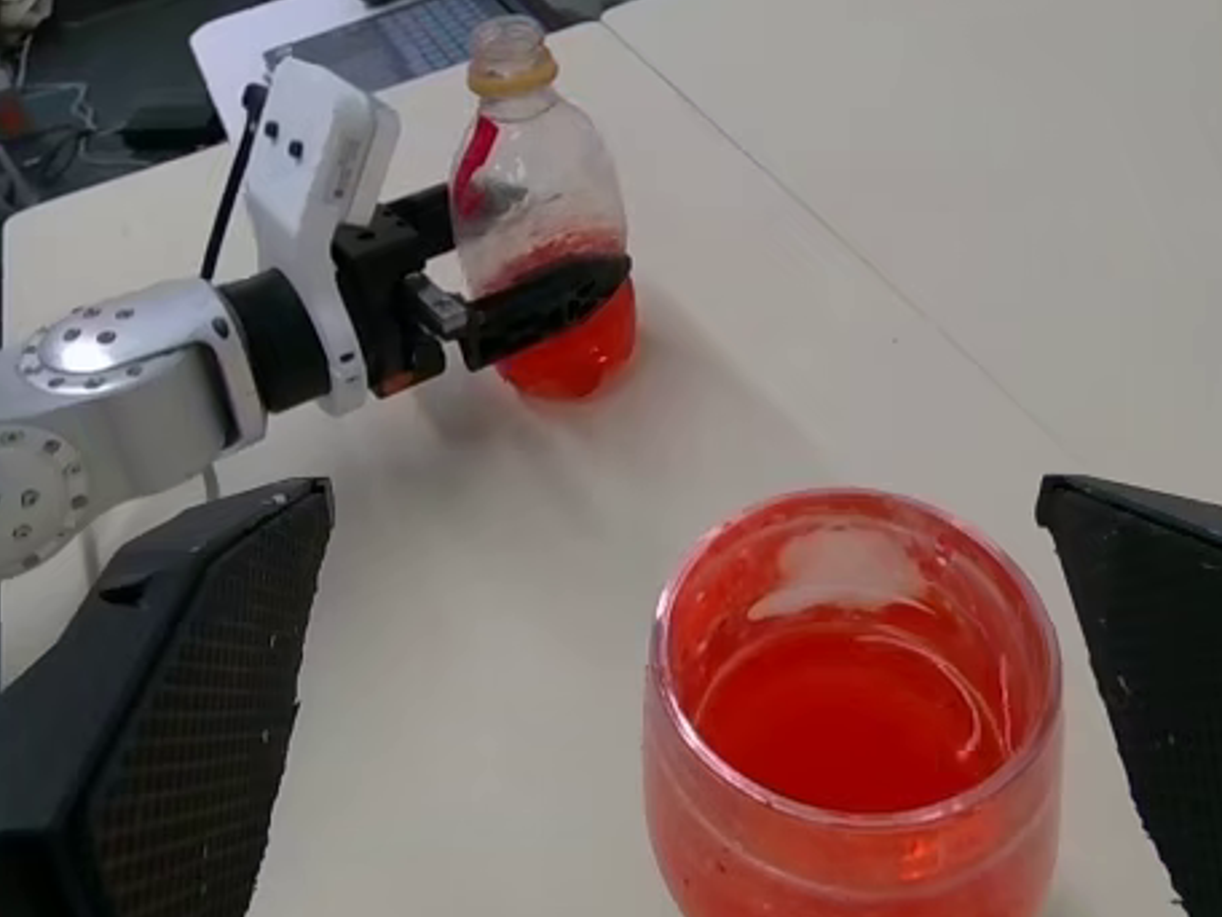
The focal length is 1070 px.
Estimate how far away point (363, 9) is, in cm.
106.3
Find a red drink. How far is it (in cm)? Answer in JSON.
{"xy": [850, 701], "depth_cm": 21.0}
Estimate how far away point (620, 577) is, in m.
0.38
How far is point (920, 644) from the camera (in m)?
0.20
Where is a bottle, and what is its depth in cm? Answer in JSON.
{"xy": [534, 199], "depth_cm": 38.4}
